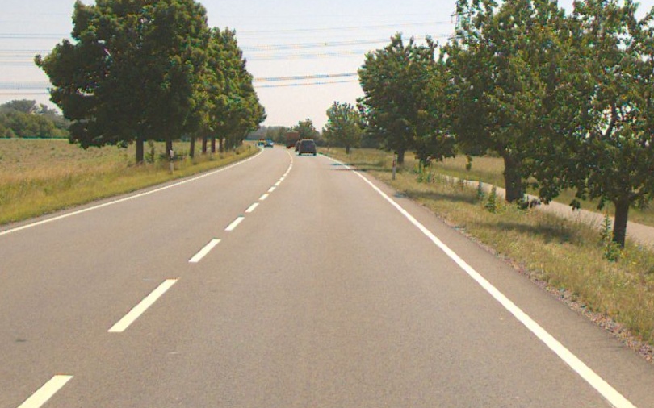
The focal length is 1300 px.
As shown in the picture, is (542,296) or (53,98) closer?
(542,296)

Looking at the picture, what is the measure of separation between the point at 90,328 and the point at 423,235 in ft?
37.5

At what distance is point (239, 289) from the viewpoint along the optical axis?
1376 cm

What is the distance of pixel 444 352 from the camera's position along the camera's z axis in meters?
9.80

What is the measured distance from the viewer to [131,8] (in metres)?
66.7

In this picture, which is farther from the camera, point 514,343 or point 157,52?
point 157,52

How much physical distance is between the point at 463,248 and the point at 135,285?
6.64 meters

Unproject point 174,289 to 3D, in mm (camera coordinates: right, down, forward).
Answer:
(-1553, 829, 13408)

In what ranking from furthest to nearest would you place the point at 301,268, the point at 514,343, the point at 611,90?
the point at 611,90 → the point at 301,268 → the point at 514,343

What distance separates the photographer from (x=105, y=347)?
975 centimetres

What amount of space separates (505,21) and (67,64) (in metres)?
32.3

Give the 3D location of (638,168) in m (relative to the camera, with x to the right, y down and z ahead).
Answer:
(5.84, -0.62, 24.30)

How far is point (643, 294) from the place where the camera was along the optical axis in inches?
533

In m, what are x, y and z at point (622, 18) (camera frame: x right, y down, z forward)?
(6.12, -3.65, 26.69)

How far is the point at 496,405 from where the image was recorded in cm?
776

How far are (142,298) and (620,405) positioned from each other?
20.0 feet

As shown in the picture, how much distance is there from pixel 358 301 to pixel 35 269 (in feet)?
15.0

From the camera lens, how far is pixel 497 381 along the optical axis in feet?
27.7

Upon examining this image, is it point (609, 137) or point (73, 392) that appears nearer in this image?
point (73, 392)

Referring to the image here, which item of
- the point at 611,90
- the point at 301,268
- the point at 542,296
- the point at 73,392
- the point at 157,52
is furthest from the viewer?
the point at 157,52

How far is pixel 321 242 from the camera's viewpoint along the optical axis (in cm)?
2003

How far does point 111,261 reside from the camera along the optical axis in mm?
16523

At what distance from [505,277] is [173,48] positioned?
5674 centimetres
